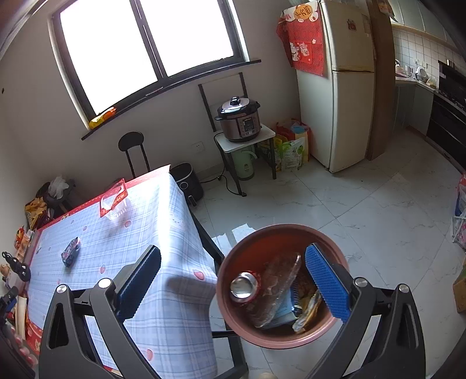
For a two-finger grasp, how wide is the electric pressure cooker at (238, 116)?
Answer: 28.8cm
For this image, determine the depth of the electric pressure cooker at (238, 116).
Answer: 105.1cm
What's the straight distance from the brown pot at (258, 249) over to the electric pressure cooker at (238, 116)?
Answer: 90.0cm
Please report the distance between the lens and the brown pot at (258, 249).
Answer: 38.9cm
